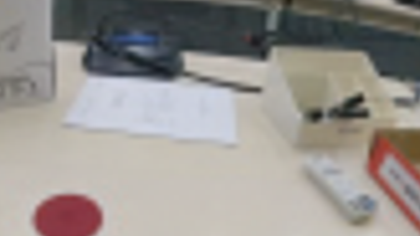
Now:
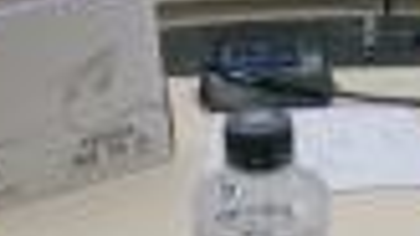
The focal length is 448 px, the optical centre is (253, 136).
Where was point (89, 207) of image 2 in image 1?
out of view
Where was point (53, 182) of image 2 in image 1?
out of view
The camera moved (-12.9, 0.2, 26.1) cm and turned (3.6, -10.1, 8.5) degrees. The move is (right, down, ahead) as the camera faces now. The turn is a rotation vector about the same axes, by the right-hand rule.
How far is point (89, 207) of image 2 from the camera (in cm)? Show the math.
Same point in image 1: out of view, so can't triangulate
Depth by eye ≈ 46.5 cm
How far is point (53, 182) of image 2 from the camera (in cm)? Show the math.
Same point in image 1: out of view, so can't triangulate
Depth by eye ≈ 47.6 cm
